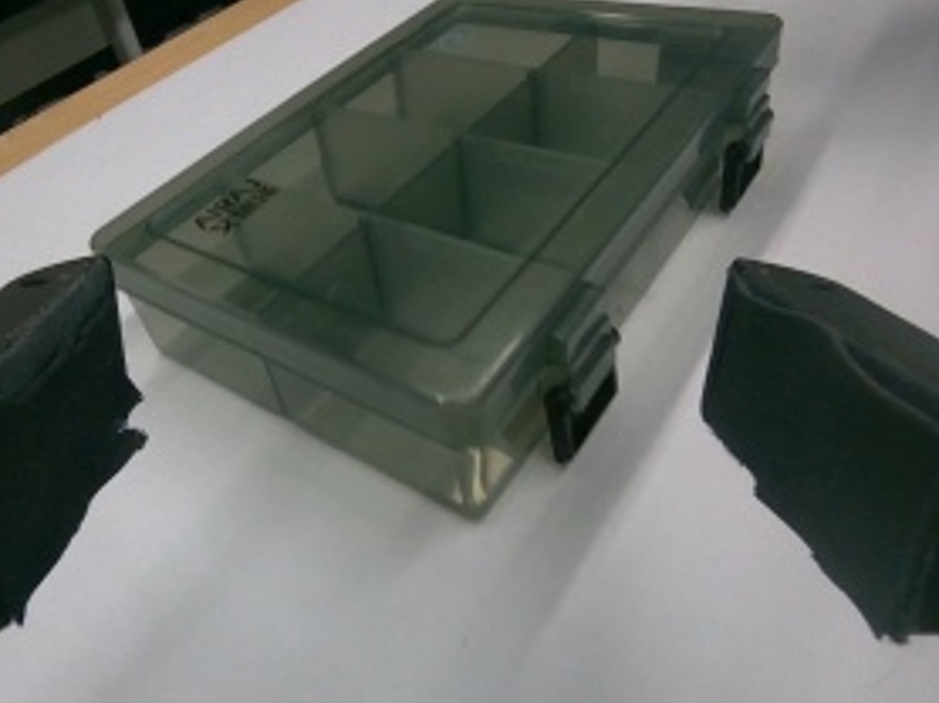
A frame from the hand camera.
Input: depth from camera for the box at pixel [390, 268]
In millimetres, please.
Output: 194mm
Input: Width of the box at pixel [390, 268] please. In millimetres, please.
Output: 199mm
